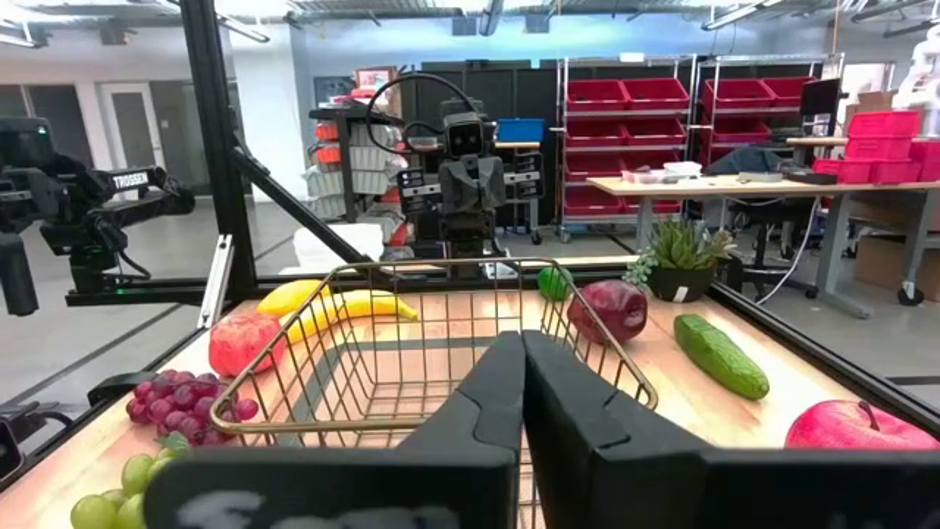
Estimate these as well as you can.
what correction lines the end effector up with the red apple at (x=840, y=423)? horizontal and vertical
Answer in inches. 8.5 right / 5.3 down
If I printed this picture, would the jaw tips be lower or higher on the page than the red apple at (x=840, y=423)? higher
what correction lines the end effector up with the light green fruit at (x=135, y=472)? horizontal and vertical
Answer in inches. 8.5 left / 6.4 down
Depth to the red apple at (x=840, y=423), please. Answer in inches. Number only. 11.3
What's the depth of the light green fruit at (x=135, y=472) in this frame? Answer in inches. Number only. 11.3
